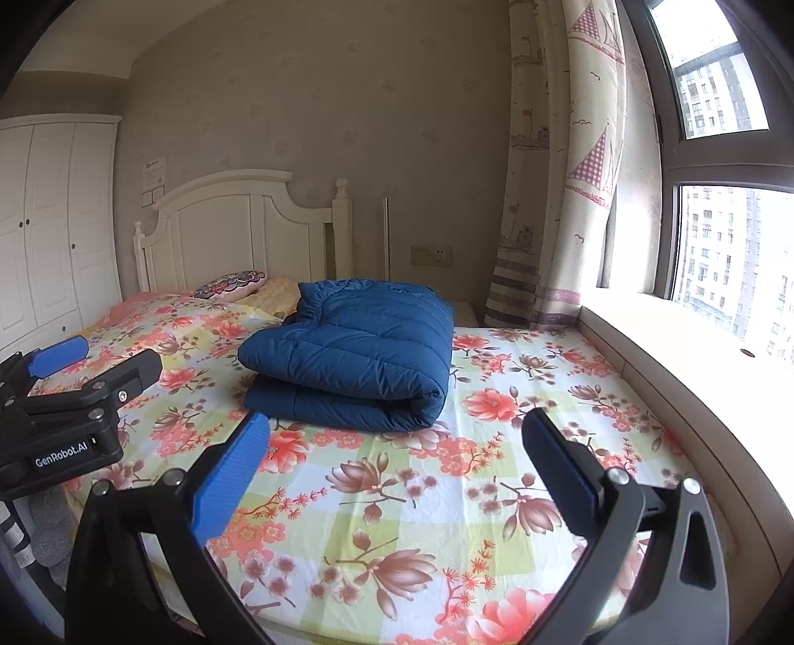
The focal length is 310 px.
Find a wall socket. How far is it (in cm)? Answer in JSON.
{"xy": [423, 256], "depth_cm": 133.0}
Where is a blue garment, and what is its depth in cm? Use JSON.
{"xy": [362, 356], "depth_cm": 32.9}
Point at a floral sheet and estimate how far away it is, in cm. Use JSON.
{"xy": [428, 536], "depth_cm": 21.1}
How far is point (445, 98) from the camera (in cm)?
105.4
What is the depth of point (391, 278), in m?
1.377
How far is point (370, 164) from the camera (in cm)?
121.1
